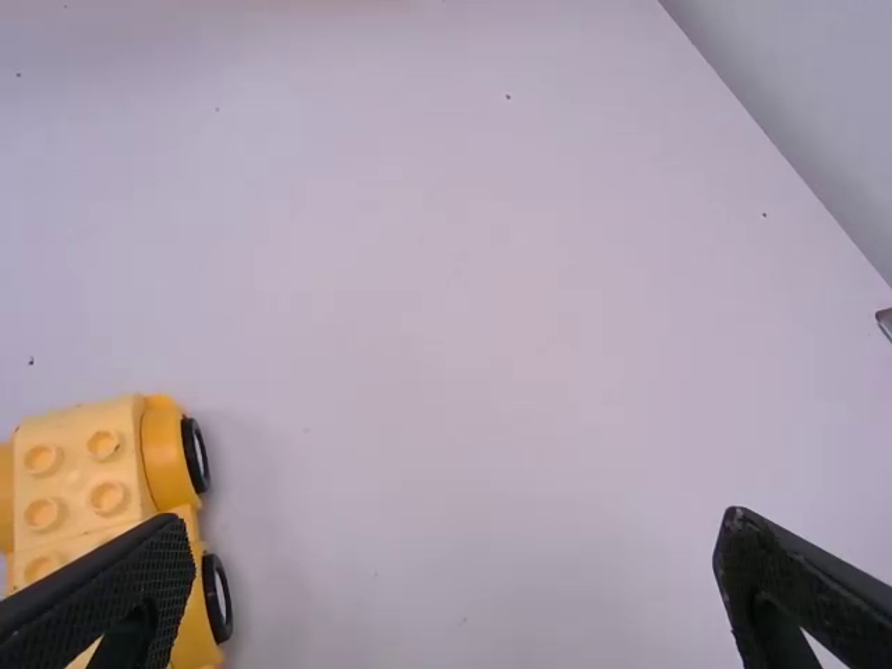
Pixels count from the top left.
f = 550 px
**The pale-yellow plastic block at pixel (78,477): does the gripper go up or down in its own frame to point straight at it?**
Down.

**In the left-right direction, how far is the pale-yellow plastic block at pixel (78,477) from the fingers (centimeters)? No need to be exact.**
11 centimeters to the left.

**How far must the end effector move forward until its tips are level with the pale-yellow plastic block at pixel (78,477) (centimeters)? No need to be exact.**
5 centimeters.

